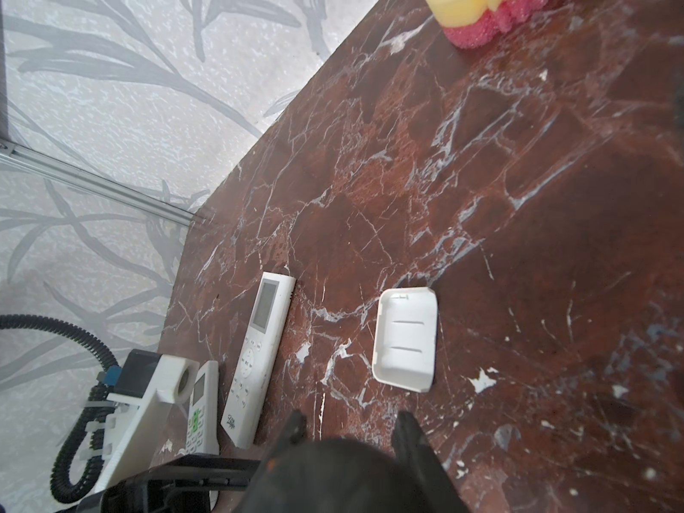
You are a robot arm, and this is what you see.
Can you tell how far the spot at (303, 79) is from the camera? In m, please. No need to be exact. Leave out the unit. 0.48
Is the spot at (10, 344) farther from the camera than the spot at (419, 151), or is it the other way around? spot at (10, 344)
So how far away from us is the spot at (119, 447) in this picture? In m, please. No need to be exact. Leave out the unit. 0.20
